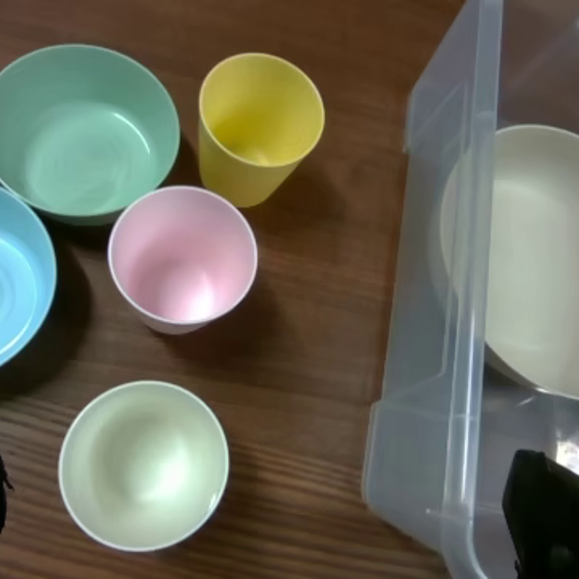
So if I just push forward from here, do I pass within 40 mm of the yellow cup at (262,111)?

Yes

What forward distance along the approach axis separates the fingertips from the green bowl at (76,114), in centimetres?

Around 31.2 cm

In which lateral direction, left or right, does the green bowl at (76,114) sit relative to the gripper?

Left

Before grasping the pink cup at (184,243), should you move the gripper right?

No

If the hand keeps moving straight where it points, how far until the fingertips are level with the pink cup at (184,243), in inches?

Around 9.5 in

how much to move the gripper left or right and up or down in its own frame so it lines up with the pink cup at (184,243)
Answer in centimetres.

4.8 cm to the left, 4.7 cm down

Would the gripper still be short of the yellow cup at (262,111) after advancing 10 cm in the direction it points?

Yes

